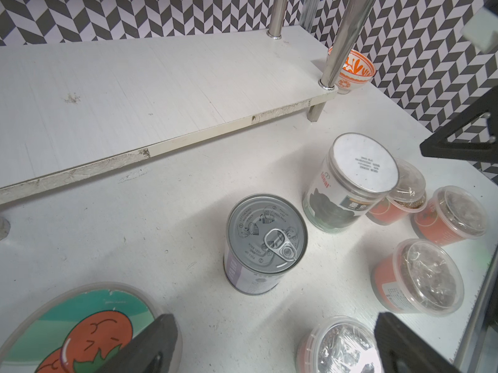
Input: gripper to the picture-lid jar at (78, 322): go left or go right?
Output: left
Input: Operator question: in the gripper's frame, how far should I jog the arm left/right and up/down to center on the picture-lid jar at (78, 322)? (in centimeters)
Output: 11.0 to the left, 2.9 down
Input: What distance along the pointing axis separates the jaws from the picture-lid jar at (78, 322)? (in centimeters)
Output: 1.7
